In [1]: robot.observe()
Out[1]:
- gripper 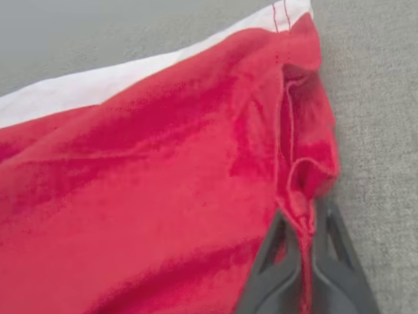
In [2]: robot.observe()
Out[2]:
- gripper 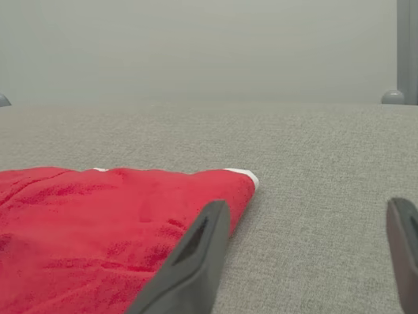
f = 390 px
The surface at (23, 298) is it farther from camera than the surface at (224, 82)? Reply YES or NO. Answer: NO.
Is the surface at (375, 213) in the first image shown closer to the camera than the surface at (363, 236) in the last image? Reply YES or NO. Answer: YES.
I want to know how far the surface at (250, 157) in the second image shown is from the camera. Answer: 12.7 in.
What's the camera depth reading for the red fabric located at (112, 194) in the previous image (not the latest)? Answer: 5.9 in.
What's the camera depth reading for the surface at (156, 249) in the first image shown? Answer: 4.8 in.
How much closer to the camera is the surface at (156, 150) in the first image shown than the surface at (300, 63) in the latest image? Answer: 20.0 in.
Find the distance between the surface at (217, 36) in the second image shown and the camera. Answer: 28.2 in.
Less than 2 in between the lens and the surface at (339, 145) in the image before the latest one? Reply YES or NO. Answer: NO.
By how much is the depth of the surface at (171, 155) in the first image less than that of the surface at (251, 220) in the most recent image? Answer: 4.0 in.
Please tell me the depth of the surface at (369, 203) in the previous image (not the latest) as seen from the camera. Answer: 4.2 in.
